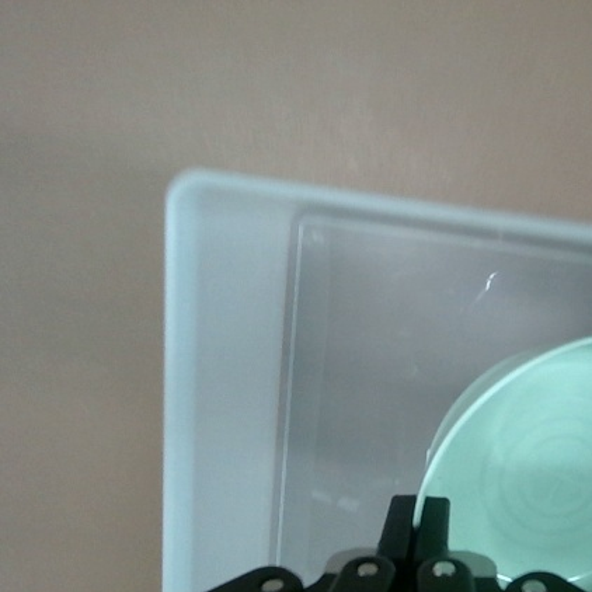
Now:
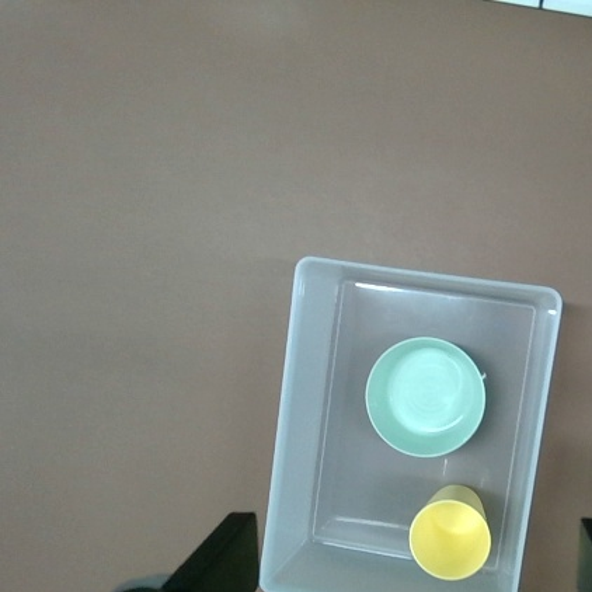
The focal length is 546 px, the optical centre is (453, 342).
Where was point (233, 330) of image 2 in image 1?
[97, 306]
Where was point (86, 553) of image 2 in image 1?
out of view
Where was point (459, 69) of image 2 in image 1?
out of view
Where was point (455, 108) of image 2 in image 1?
out of view
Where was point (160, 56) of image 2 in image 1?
out of view
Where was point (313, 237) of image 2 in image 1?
[233, 121]
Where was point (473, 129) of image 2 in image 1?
out of view
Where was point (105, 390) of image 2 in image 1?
out of view
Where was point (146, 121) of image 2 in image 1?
out of view
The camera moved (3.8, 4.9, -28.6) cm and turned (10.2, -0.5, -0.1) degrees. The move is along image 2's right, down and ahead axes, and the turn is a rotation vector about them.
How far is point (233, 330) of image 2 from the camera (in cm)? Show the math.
Same point in image 1: (97, 306)
Lens distortion: small
Without the rotation = (97, 306) rotated by (-10.2, 0.5, 0.1) degrees = (102, 403)
Parallax in x = 102 - 233 = -131 px
Pixels from centre = 102 - 453 = -351 px
Depth = (focal length * move right - pixels from centre * move ahead) / parallax = (546 * 3.8 - (-351) * (-28.6)) / (-131) = (2074.8 - 10038.6) / (-131) = -7963.8 / (-131) = 60.8 cm
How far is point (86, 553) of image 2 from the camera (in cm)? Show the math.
Same point in image 1: out of view, so can't triangulate
Estimated depth ~ 63.3 cm
